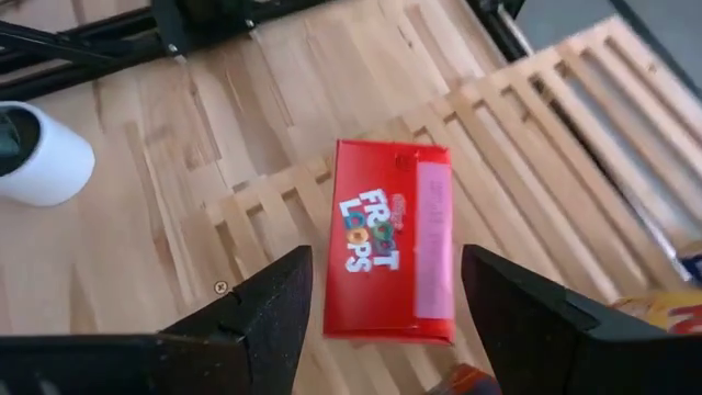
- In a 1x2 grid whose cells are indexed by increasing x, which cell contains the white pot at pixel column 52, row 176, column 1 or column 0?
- column 0
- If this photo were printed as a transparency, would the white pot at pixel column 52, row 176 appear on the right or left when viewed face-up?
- left
